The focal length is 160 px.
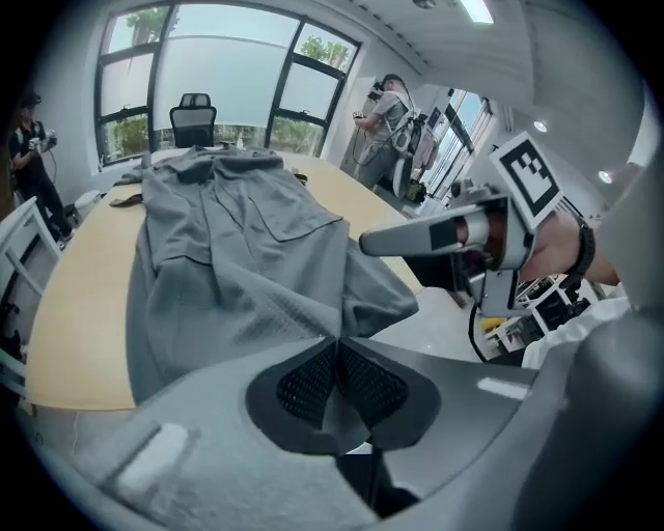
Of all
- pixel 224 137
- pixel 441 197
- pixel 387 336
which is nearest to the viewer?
pixel 387 336

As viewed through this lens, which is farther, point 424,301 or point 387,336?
point 424,301

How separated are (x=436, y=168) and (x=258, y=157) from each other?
568.4 cm

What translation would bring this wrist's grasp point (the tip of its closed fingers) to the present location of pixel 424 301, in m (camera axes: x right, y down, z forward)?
(1.055, 0.418, 1.551)

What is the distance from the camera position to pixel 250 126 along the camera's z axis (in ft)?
5.312

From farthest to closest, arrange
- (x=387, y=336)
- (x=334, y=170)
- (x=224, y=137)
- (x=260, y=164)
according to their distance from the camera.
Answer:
(x=224, y=137) → (x=387, y=336) → (x=334, y=170) → (x=260, y=164)

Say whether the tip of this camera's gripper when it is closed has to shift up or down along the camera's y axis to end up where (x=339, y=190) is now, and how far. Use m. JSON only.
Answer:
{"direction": "up", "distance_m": 0.328}

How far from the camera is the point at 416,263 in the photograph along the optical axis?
0.527 feet

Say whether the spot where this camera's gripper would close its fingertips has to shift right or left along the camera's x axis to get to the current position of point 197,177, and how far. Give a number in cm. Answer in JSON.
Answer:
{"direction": "left", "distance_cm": 36.0}

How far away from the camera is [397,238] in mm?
121

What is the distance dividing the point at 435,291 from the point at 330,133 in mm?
2833

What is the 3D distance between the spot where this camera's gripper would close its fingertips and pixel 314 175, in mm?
648

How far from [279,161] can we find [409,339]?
5.162ft

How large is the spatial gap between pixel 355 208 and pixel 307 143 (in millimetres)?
2541

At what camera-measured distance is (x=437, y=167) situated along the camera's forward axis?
4.033 m

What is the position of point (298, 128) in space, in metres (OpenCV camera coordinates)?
(-0.558, -2.064, 1.950)

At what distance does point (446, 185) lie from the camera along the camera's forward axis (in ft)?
16.566

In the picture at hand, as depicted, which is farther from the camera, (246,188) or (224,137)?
(224,137)

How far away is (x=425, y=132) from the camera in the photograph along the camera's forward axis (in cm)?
228.8

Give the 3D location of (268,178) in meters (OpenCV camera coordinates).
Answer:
(-0.184, -0.230, 0.387)

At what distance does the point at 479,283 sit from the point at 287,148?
9.394ft

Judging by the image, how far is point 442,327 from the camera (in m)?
1.460

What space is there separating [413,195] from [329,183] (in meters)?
3.254

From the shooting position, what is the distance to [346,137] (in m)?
1.797

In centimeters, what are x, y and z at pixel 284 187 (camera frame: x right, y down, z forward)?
(-13.1, -19.6, 38.0)

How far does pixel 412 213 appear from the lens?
2555 millimetres
